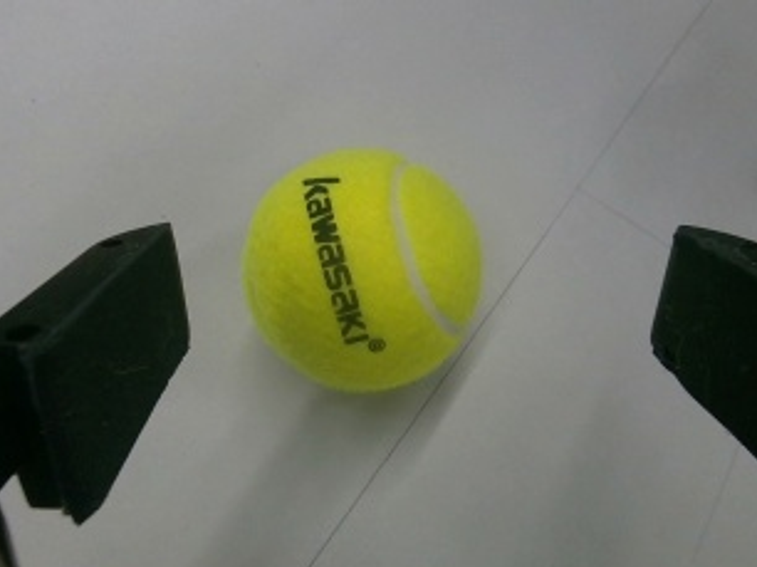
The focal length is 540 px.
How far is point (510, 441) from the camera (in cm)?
17.0
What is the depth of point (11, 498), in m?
0.147
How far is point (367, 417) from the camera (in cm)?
16.8
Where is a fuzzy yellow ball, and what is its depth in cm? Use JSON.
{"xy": [362, 268], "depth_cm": 12.3}
